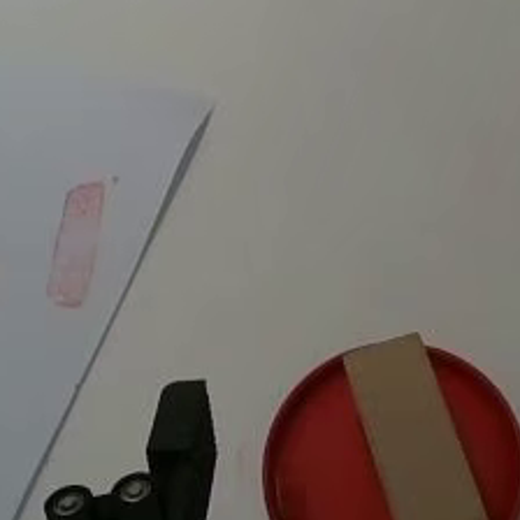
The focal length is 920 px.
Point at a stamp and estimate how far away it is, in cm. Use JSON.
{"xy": [416, 453], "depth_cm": 18.4}
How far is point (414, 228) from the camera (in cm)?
27.3
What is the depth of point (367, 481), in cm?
22.2
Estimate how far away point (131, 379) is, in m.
0.249
